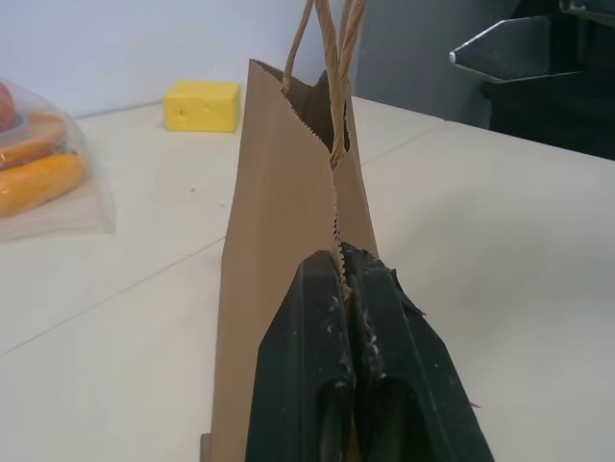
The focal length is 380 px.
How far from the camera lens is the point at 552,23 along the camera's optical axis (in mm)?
168

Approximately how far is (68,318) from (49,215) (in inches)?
5.40

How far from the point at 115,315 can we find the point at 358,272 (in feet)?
0.750

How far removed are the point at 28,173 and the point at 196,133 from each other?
233mm

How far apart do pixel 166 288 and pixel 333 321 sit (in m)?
0.238

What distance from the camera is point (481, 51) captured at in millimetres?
170

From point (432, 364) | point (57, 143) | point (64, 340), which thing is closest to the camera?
point (432, 364)

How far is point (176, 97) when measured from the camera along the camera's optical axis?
515mm

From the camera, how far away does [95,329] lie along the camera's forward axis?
0.787 ft

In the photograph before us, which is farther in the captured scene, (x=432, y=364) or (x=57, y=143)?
(x=57, y=143)

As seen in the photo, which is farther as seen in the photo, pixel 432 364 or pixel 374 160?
pixel 374 160

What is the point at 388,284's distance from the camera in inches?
2.88

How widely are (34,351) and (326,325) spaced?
236 mm

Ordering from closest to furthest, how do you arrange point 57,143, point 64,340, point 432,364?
1. point 432,364
2. point 64,340
3. point 57,143

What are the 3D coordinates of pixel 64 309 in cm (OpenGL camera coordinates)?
(-16.2, -5.2, -25.2)

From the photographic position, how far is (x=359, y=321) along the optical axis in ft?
0.217

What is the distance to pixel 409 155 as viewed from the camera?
508 mm

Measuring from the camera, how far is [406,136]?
578mm

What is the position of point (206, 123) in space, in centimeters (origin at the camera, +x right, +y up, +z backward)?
(-14.1, 15.3, -53.2)

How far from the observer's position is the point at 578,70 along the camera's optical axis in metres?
0.173

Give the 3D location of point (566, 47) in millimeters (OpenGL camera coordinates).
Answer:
(117, 84, -168)

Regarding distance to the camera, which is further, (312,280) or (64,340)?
(64,340)
